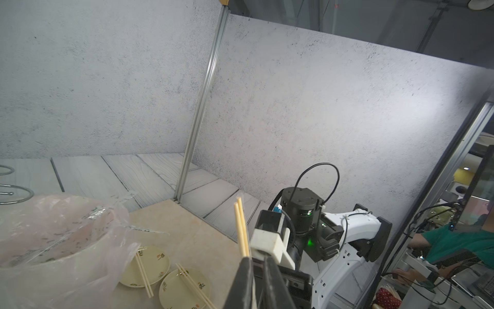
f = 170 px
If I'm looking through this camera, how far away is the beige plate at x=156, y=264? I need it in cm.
56.4
